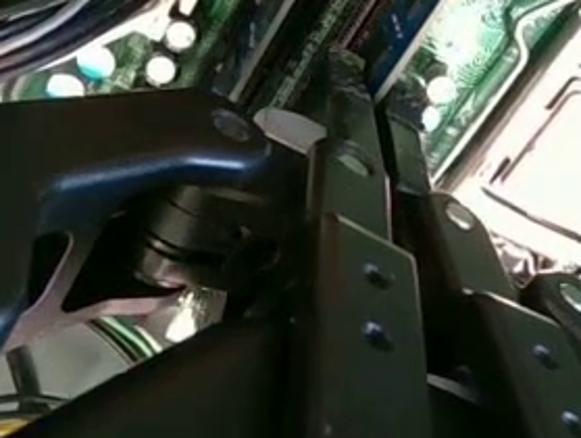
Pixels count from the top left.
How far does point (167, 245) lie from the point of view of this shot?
11.2 centimeters.
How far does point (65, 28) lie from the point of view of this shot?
12.1 centimeters.
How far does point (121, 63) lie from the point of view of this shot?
17.1 centimeters.
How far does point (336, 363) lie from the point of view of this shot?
7.9 centimeters.
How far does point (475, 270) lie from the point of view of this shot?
11.6 centimeters.
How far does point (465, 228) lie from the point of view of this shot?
13.0 centimeters.
